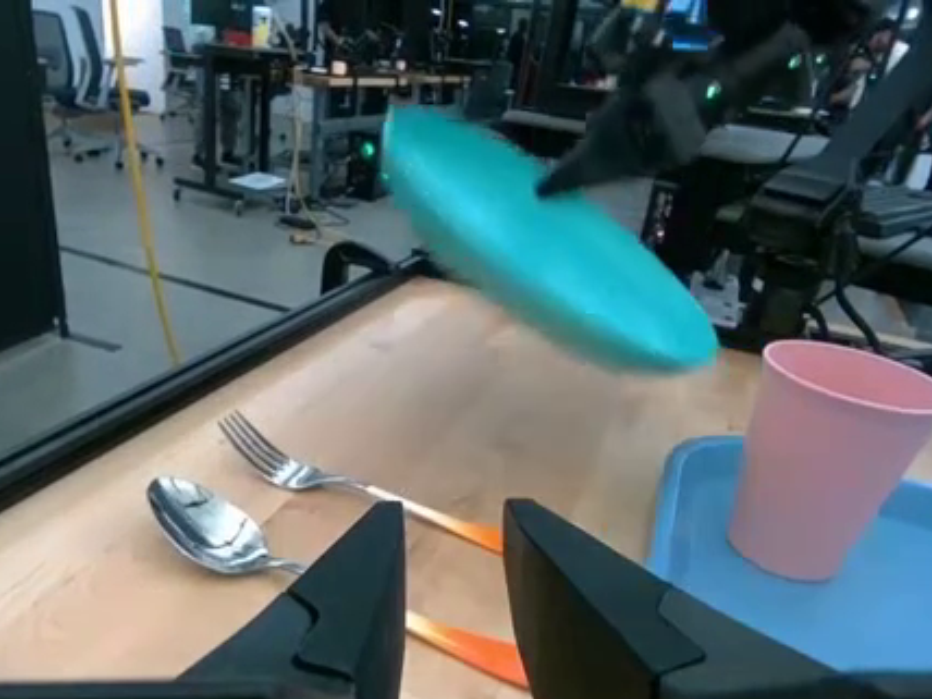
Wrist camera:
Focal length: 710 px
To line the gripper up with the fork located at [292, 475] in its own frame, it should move 2.5 inches left and 4.9 inches down.
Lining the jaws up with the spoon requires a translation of 3.5 inches left and 4.6 inches down.
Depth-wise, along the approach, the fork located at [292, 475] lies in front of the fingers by 10.6 inches.
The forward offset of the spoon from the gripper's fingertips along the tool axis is 7.6 inches.
